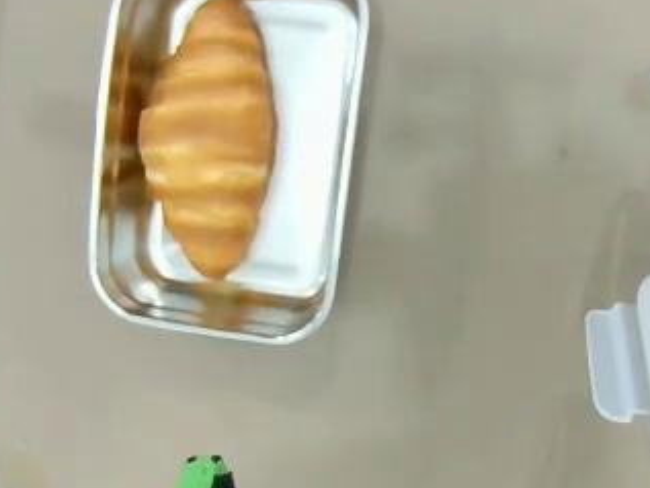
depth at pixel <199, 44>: 36.9 cm.
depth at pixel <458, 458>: 41.3 cm.
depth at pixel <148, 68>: 38.8 cm.
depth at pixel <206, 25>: 37.0 cm.
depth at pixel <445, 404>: 40.9 cm.
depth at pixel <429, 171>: 39.0 cm.
